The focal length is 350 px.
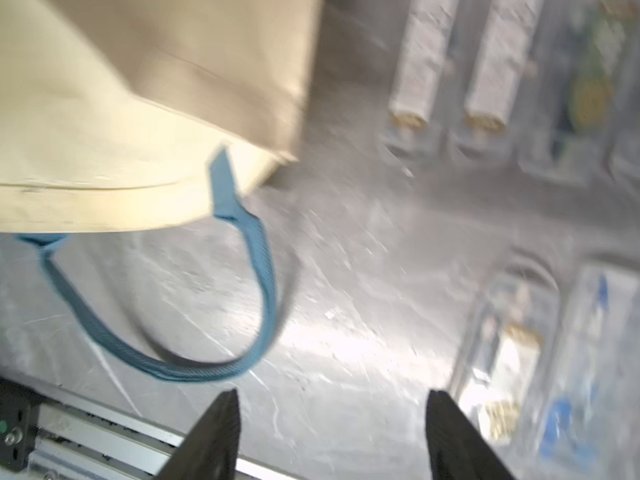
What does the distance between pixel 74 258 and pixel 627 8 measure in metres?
0.461

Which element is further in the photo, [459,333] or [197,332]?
[197,332]

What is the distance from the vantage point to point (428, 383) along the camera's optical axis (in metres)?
0.252

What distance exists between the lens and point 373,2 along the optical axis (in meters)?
0.239

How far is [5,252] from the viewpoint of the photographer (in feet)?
1.137

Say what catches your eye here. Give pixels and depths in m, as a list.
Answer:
- desk (347, 288): 0.261 m

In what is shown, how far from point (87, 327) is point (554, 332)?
37.2cm

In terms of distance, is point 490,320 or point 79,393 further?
point 79,393

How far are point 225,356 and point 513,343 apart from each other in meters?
0.215

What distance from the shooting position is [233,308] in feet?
0.942

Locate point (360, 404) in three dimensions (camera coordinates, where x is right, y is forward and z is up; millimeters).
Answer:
(30, 266, -113)

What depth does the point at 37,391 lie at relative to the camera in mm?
348

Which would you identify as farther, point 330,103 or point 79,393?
point 79,393

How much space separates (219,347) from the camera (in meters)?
0.293

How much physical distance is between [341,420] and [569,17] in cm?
29.9

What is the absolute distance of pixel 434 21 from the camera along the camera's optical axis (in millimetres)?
228

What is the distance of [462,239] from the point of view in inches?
9.38

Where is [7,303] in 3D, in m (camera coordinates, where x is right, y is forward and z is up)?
(-0.315, 0.351, -0.059)
